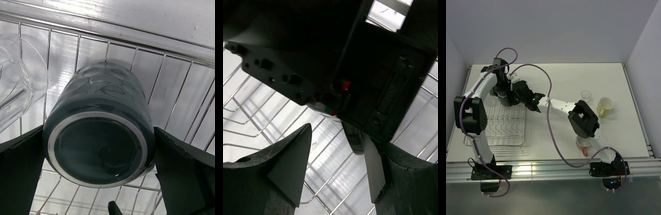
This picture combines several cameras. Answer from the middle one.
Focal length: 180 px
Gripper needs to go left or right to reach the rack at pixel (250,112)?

In the photo, the rack at pixel (250,112) is found to the left of the gripper.

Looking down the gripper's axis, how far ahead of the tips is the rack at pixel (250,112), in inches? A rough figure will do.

The approach-axis offset between the TCP and the rack at pixel (250,112) is 4 in.

